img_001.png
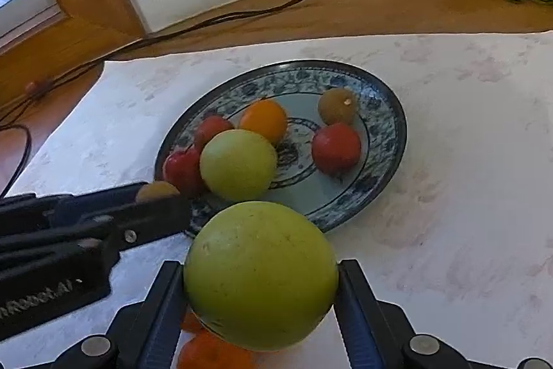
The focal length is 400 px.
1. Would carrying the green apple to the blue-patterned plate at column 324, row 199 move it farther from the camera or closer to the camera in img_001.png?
Farther
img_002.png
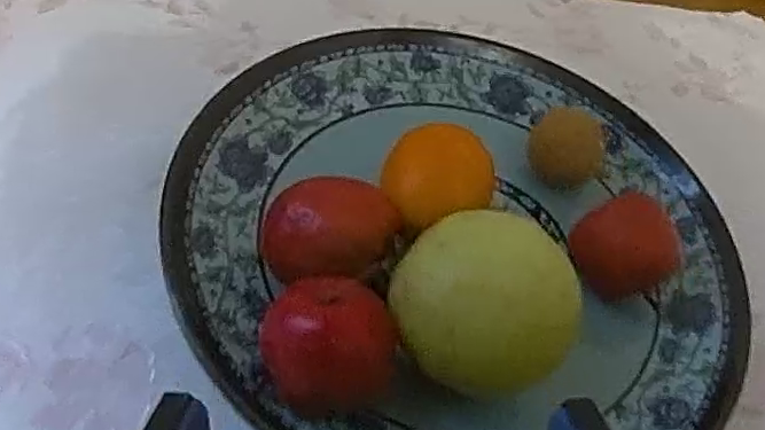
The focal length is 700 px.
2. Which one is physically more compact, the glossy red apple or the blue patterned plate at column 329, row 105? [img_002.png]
The glossy red apple
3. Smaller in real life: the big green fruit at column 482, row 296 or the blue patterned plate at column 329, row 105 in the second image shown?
The big green fruit
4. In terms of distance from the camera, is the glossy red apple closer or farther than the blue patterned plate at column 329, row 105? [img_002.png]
Closer
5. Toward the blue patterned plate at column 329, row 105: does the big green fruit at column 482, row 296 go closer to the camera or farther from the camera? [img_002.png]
Farther
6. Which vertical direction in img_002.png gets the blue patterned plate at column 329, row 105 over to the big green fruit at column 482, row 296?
Down
